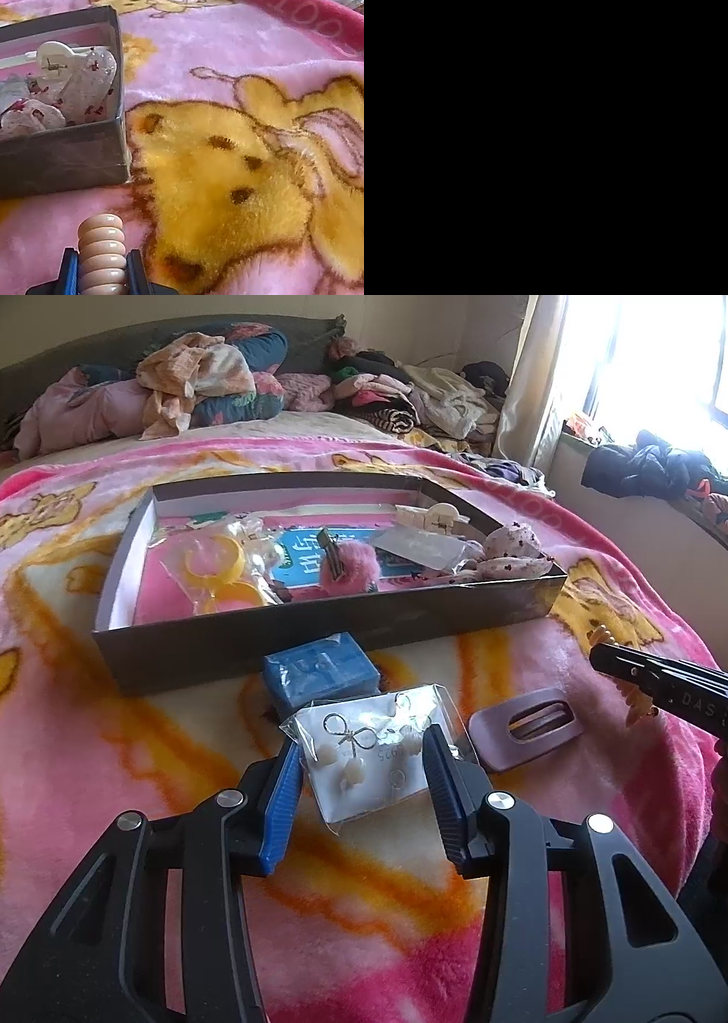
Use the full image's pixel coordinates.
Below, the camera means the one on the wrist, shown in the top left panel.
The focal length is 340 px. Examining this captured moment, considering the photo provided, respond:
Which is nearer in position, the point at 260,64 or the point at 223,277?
the point at 223,277

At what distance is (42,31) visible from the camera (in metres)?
0.32

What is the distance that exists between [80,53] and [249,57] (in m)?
0.15

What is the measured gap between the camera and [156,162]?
186 mm

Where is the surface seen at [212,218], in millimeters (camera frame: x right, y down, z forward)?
(15, 33, 157)

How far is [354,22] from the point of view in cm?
32.3

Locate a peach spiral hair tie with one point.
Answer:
(105, 283)

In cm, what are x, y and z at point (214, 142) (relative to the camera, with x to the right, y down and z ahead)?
(1.9, -0.3, 19.8)

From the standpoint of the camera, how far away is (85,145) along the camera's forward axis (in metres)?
0.15

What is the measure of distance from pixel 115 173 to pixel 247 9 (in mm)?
336

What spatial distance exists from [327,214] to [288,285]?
0.167ft

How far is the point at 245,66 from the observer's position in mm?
280

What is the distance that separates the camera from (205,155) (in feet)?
0.62

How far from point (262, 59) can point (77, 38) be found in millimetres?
187

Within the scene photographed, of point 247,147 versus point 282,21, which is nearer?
point 247,147

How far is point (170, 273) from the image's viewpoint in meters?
0.14

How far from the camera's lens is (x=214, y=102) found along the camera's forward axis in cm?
23.5

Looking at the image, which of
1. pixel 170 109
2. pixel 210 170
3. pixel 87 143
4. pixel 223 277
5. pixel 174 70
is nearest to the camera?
pixel 223 277
